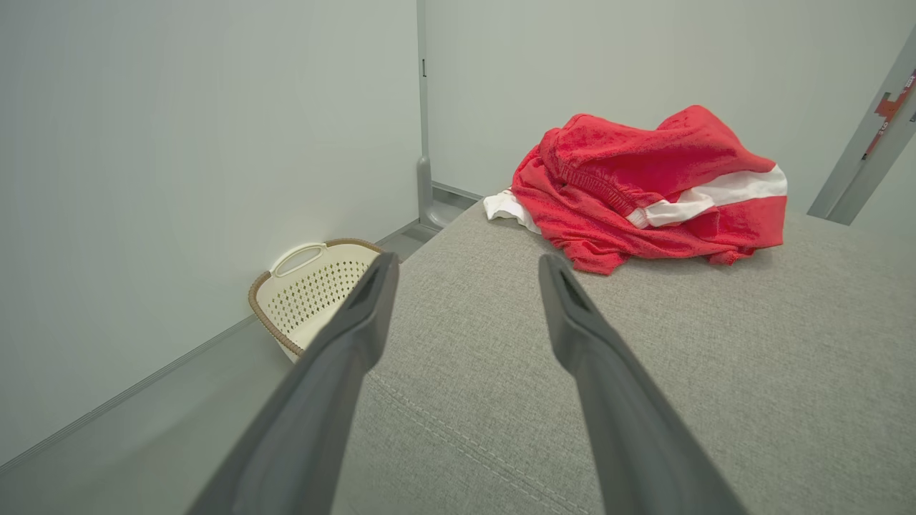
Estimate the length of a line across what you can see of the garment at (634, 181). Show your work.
Real size ≈ 11.4 cm
Edge pixels: (630, 127), (640, 258)
Apparent size = √((640 − 630)² + (258 − 127)²) = 131 px
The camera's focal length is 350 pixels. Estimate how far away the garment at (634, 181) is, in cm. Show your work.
Depth = focal length × real size ÷ apparent size = 350 × 11.4 ÷ 131 = 30.5 cm
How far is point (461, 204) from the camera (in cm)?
111.0
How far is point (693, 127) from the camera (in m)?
0.283
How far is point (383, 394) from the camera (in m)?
0.249
